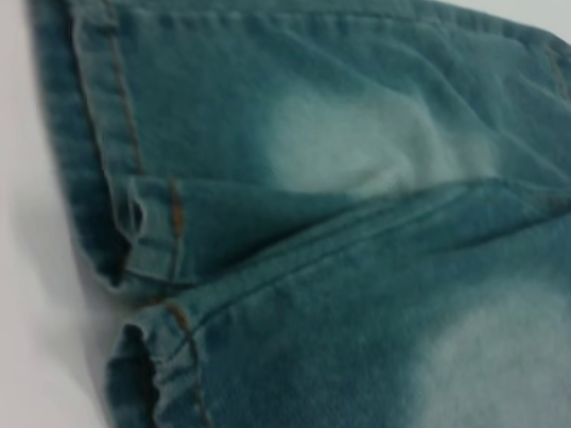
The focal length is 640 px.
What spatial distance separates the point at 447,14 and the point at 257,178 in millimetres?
231

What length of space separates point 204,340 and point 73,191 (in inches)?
2.79

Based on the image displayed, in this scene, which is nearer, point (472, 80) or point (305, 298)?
point (305, 298)

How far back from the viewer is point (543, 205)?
35.4 cm

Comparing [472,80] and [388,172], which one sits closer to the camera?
[388,172]

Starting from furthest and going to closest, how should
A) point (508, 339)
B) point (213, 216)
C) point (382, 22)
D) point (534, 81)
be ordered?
point (534, 81) > point (382, 22) > point (508, 339) > point (213, 216)

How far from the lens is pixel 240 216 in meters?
0.23

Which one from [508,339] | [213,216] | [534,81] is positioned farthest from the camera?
[534,81]

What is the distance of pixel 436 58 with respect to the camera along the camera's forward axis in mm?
404

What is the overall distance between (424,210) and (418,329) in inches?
2.12

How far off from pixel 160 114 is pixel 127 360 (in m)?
0.11

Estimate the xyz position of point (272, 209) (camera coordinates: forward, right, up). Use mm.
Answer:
(245, -5, 2)

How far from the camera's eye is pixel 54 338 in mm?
200

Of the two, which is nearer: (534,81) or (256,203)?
(256,203)

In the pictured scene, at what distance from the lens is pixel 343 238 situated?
0.846 ft

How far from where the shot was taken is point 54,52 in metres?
0.25

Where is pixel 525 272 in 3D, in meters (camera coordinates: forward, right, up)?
(0.322, 0.117, -0.029)

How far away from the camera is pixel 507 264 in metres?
0.31

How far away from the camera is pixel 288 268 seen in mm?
237

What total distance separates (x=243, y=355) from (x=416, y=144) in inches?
7.07

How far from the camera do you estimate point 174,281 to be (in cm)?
21.5

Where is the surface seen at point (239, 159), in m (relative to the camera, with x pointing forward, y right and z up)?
(0.277, -0.020, 0.023)

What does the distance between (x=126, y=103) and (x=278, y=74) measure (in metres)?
0.09
